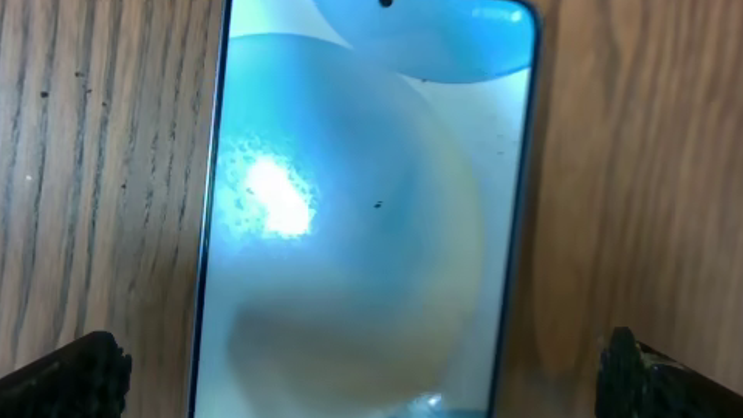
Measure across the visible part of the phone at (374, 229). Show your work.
True size ~ 7.6 cm
Opposite edges: (205, 213), (518, 244)
Size in the image = sqrt((518 - 205)**2 + (244 - 213)**2) = 315 px
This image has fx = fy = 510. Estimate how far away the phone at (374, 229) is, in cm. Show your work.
Distance = focal length * true size / size in the image = 510 * 7.6 / 315 = 12.3 cm
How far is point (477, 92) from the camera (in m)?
0.120
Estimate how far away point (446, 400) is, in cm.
12.3
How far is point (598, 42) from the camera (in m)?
0.129
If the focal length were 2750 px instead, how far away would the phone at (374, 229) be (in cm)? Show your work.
Distance = focal length * true size / size in the image = 2750 * 7.6 / 315 = 66.3 cm
